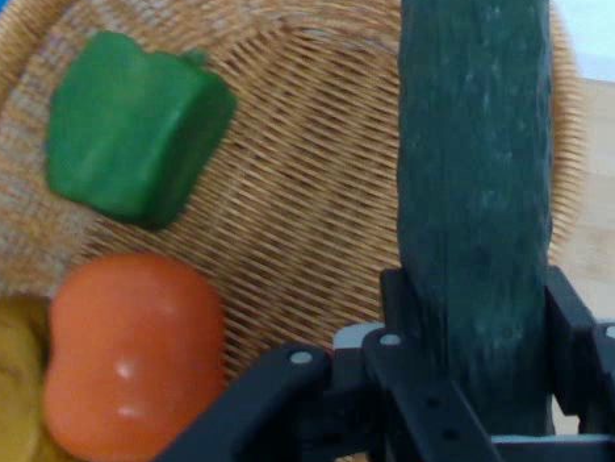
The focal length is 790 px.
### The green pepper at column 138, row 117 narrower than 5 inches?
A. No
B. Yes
B

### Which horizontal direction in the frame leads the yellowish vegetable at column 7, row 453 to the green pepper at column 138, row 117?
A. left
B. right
B

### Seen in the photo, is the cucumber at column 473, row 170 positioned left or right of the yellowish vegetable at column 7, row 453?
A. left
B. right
B

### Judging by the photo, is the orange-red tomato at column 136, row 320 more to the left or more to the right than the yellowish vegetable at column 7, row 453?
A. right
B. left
A

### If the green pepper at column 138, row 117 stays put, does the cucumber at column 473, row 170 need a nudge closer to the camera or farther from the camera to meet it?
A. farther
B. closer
A

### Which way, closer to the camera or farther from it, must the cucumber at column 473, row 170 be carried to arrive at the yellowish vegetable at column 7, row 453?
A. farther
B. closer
A

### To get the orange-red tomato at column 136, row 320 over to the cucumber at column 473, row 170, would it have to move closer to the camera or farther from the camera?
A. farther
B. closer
B

